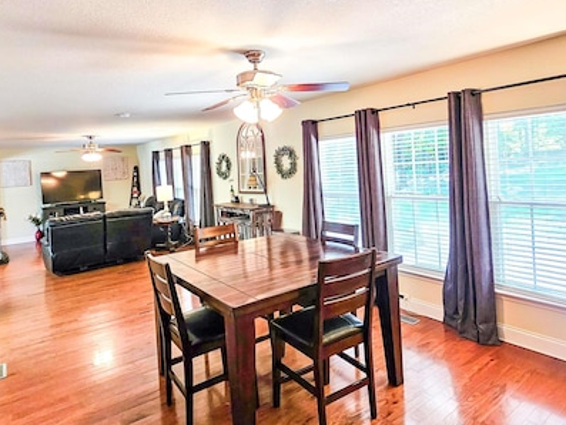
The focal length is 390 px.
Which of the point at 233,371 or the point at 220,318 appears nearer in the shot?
the point at 233,371

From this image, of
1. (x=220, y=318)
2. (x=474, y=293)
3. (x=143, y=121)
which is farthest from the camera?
(x=143, y=121)

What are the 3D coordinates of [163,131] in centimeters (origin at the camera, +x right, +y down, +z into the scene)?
(-252, -173, 793)

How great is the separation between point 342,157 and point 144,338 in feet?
9.30

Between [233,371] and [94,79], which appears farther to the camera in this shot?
[94,79]

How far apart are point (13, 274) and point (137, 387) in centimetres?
467

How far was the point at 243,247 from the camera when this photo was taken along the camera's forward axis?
10.9ft

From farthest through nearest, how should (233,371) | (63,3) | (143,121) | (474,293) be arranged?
(143,121)
(474,293)
(233,371)
(63,3)

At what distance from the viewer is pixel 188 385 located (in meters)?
2.36

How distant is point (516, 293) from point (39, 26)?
380 cm

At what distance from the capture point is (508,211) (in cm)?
327

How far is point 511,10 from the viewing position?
2.10 metres

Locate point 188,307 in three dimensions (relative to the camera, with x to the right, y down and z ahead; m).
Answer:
(-1.02, 0.98, 4.32)

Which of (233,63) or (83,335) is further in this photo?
(83,335)

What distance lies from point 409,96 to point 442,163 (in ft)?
2.35

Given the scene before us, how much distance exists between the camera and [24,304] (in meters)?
4.78

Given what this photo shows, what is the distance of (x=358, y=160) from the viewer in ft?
13.6

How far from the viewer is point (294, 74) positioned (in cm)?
341

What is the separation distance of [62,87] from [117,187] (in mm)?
8285

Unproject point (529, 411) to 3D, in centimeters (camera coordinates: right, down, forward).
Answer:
(146, 115, 253)

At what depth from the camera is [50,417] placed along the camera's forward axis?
263cm

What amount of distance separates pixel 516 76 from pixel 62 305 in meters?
5.21

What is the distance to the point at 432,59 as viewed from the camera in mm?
3094
